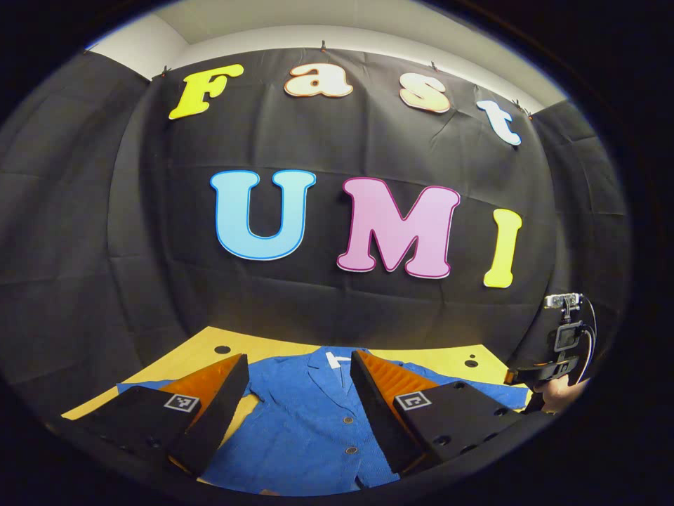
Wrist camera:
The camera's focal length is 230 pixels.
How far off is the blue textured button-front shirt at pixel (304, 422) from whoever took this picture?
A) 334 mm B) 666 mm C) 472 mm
A
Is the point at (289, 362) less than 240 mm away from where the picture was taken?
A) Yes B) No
B
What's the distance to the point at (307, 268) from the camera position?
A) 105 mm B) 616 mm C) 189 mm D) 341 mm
B
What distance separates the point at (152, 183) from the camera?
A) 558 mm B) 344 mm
A
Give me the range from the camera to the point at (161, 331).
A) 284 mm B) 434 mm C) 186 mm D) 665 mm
D
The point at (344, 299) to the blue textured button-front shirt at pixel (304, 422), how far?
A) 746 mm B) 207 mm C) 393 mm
C
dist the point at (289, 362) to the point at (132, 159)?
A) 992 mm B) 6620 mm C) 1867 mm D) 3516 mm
A
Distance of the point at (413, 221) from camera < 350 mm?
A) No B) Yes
A
